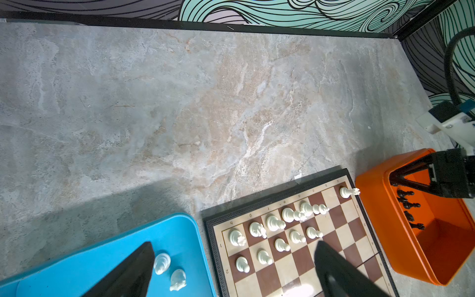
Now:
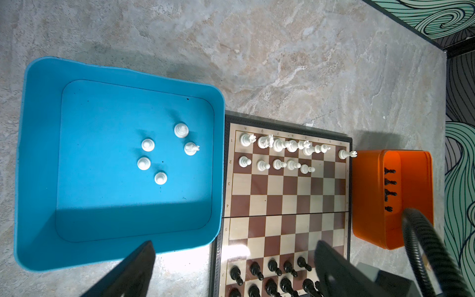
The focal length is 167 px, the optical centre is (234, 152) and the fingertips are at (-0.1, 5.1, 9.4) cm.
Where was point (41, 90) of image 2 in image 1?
out of view
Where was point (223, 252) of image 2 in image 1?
out of view
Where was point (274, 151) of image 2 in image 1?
[271, 232]
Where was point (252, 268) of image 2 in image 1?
out of view
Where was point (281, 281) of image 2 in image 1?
out of view
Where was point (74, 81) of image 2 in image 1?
[22, 280]
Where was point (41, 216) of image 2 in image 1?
out of view
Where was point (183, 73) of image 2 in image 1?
[148, 195]
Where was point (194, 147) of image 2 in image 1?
[180, 281]
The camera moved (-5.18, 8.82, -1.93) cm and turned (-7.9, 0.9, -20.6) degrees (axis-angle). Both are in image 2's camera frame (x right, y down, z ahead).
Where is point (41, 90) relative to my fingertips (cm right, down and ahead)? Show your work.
Same point in image 1: out of view, so can't triangulate
Depth by eye ~ 16.2 cm
Right of the camera ~ -18.7 cm
Down from the camera ~ -5.7 cm
Offset = (right, down, depth) - fingertips = (-18.7, -5.7, 16.2) - (-0.1, 5.1, 9.4) = (-18.6, -10.8, 6.8) cm
Between the fingers? no
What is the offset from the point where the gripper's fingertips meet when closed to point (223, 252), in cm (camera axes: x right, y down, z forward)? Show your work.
Same point in image 1: out of view, so can't triangulate
Depth by eye ~ 24.6 cm
Right of the camera ~ -1.6 cm
Down from the camera ~ 13.6 cm
Offset = (right, down, depth) - fingertips = (-1.6, 13.6, 24.6) - (-0.1, 5.1, 9.4) = (-1.5, 8.5, 15.2) cm
Between the fingers? no
